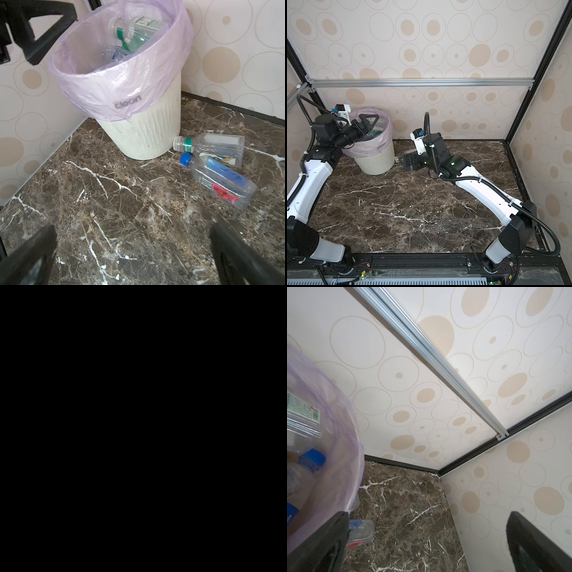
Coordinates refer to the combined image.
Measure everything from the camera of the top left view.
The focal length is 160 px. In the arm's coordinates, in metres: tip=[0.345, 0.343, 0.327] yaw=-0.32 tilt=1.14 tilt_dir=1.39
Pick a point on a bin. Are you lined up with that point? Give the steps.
Bin: at (142, 133)
Going straight down, the gripper lands at: (176, 260)
Error right in the picture ~ -0.026 m
Error up in the picture ~ 0.218 m
Picture right, in the arm's axes = (cos(yaw), sin(yaw)) = (cos(-0.32), sin(-0.32)) = (0.949, -0.315)
Picture up, in the arm's axes = (-sin(yaw), cos(yaw)) = (0.315, 0.949)
Move = error right * picture right + error up * picture up = -0.026 * (0.949, -0.315) + 0.218 * (0.315, 0.949) = (0.044, 0.215) m
Target = tip + move = (0.345, 0.343) + (0.044, 0.215) = (0.389, 0.558) m
Length of the move = sqrt(0.044**2 + 0.215**2) = 0.219 m
Lined up (within 0.02 m)? 0.219 >= 0.02, so no
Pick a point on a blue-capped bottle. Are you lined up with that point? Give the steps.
Blue-capped bottle: at (221, 180)
Going straight down, the gripper lands at: (176, 260)
Error right in the picture ~ 0.122 m
Error up in the picture ~ 0.125 m
Picture right, in the arm's axes = (cos(yaw), sin(yaw)) = (cos(-0.32), sin(-0.32)) = (0.949, -0.315)
Picture up, in the arm's axes = (-sin(yaw), cos(yaw)) = (0.315, 0.949)
Move = error right * picture right + error up * picture up = 0.122 * (0.949, -0.315) + 0.125 * (0.315, 0.949) = (0.155, 0.080) m
Target = tip + move = (0.345, 0.343) + (0.155, 0.080) = (0.500, 0.423) m
Length of the move = sqrt(0.155**2 + 0.080**2) = 0.174 m
Lined up (within 0.02 m)? 0.174 >= 0.02, so no
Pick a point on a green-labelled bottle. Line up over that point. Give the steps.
Green-labelled bottle: at (210, 146)
Going straight down, the gripper lands at: (176, 260)
Error right in the picture ~ 0.122 m
Error up in the picture ~ 0.204 m
Picture right, in the arm's axes = (cos(yaw), sin(yaw)) = (cos(-0.32), sin(-0.32)) = (0.949, -0.315)
Picture up, in the arm's axes = (-sin(yaw), cos(yaw)) = (0.315, 0.949)
Move = error right * picture right + error up * picture up = 0.122 * (0.949, -0.315) + 0.204 * (0.315, 0.949) = (0.180, 0.155) m
Target = tip + move = (0.345, 0.343) + (0.180, 0.155) = (0.525, 0.498) m
Length of the move = sqrt(0.180**2 + 0.155**2) = 0.238 m
Lined up before the move (within 0.02 m)? 0.238 >= 0.02, so no
